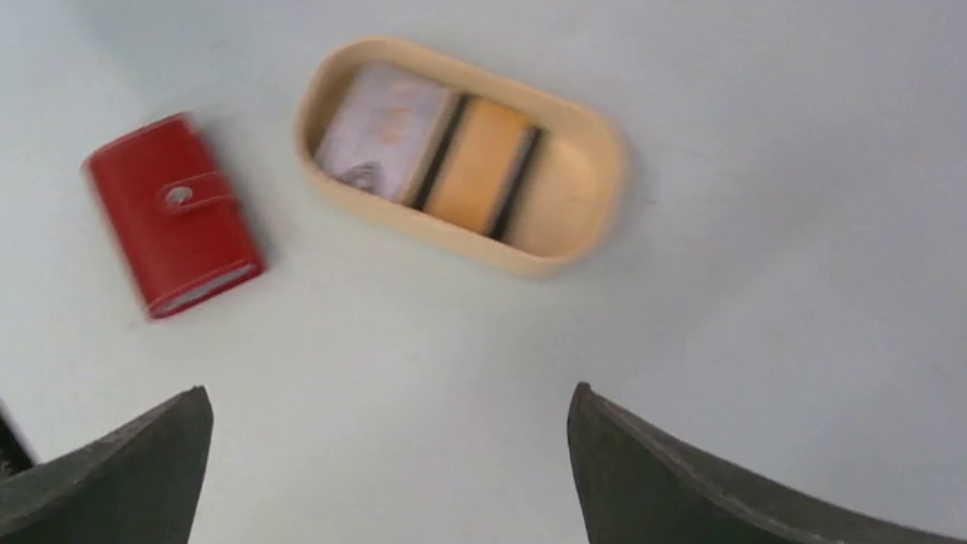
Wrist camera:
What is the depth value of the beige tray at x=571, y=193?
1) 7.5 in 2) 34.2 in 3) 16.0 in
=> 3
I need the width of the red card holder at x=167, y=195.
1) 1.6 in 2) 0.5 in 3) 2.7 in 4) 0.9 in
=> 3
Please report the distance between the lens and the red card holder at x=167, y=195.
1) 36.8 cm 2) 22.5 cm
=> 1
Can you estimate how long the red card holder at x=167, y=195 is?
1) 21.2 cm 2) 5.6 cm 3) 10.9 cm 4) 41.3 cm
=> 3
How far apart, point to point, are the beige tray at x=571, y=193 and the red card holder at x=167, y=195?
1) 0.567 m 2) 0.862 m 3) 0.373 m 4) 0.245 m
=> 4
